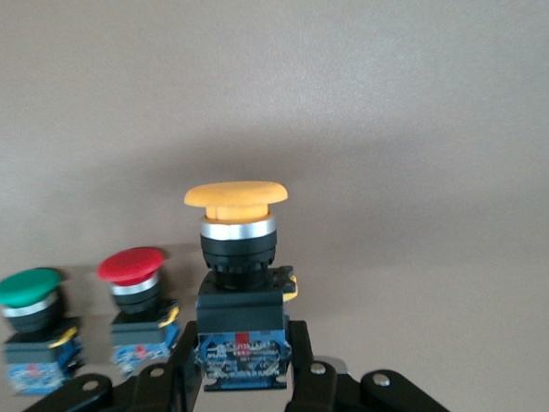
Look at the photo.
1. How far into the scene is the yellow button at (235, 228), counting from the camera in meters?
0.13
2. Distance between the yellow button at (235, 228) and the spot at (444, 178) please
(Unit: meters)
0.15
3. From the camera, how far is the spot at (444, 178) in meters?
0.22
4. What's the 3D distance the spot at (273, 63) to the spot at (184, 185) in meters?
0.09
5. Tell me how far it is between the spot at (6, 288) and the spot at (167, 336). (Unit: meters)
0.11
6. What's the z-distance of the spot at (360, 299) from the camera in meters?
0.24
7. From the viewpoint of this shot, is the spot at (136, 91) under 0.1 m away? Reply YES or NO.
NO.
